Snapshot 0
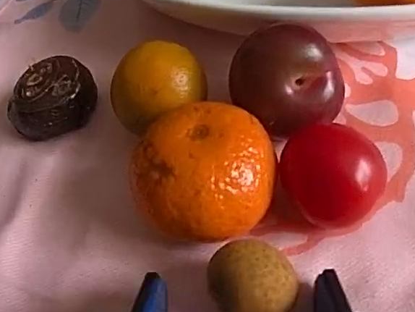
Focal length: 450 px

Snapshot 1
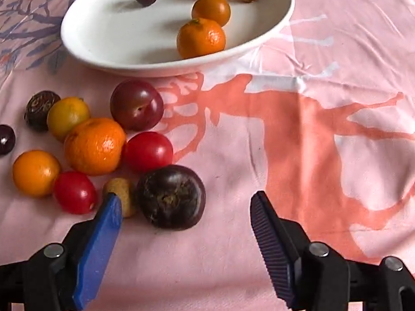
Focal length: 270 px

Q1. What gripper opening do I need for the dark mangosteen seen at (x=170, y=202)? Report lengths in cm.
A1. 4.0

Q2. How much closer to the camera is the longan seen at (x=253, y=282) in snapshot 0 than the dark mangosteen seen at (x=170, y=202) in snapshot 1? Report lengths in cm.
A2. 4.1

